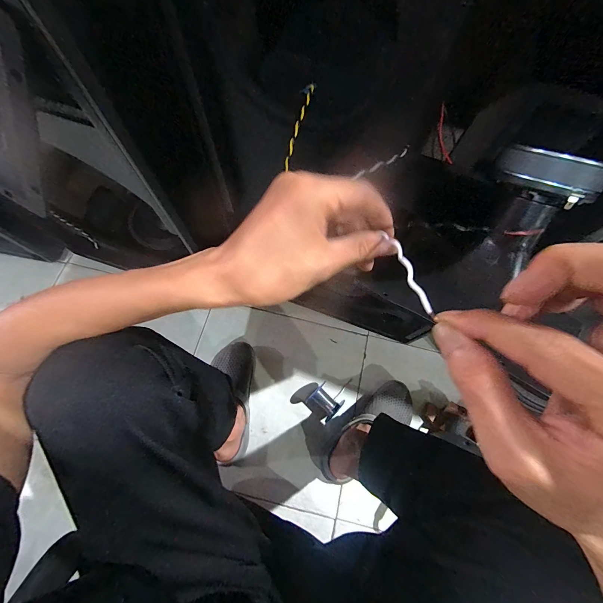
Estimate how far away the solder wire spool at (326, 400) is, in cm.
67.1
